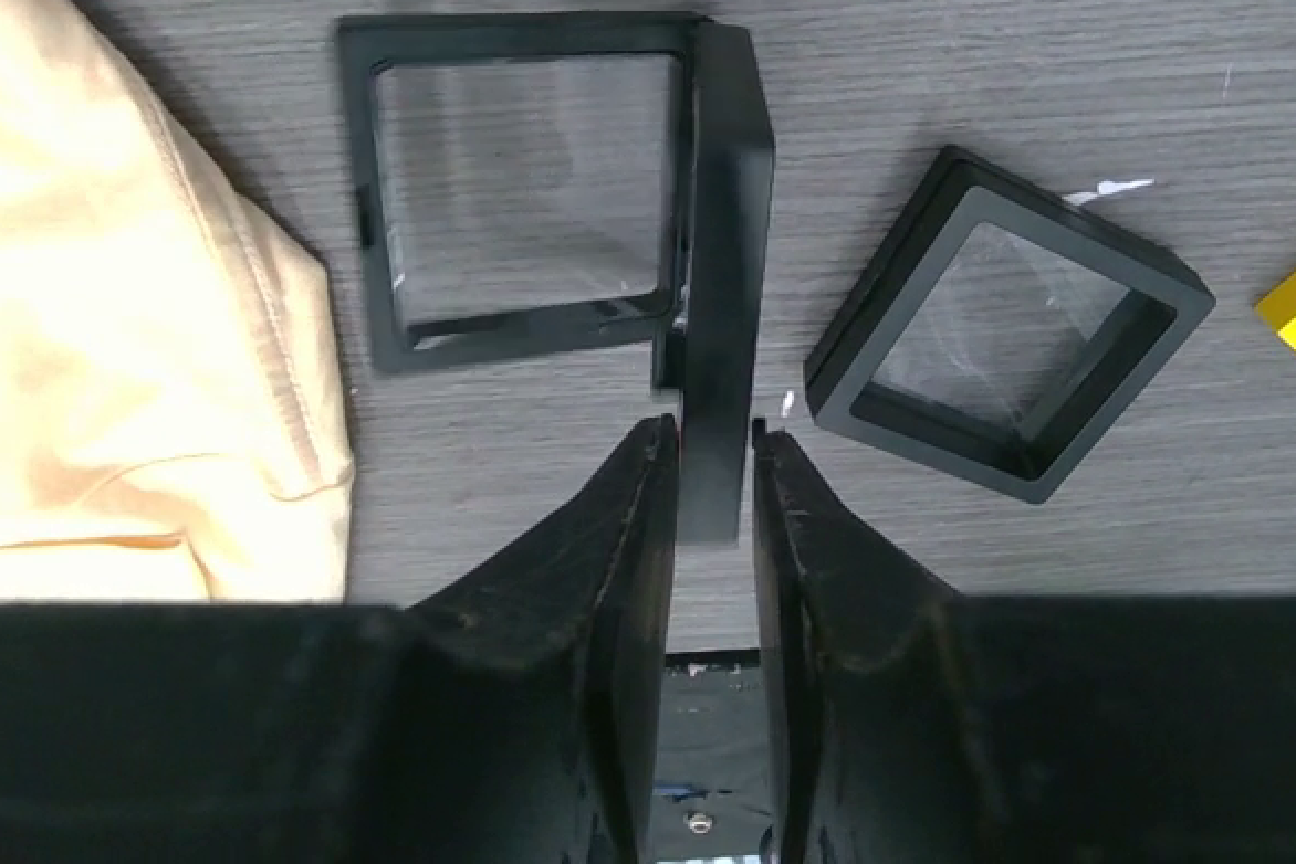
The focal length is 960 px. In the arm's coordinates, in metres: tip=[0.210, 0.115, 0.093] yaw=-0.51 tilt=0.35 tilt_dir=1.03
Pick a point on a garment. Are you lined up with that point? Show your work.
Garment: at (69, 405)
Where the gripper would land: (709, 444)
Offset right in the picture: about -0.156 m
Offset up in the picture: about -0.043 m, ignoring height (the point only appears above the landing spot because of the viewpoint)
Picture right, in the arm's axes = (cos(yaw), sin(yaw)) = (cos(-0.51), sin(-0.51)) = (0.873, -0.488)
Picture up, in the arm's axes = (-sin(yaw), cos(yaw)) = (0.488, 0.873)
Move = offset right * picture right + offset up * picture up = -0.156 * (0.873, -0.488) + (-0.043) * (0.488, 0.873) = (-0.157, 0.039) m
Target = tip + move = (0.210, 0.115) + (-0.157, 0.039) = (0.053, 0.154) m
Length of the move = sqrt((-0.157)^2 + 0.039^2) = 0.162 m
Lined up (within 0.02 m)? 0.162 >= 0.02, so no
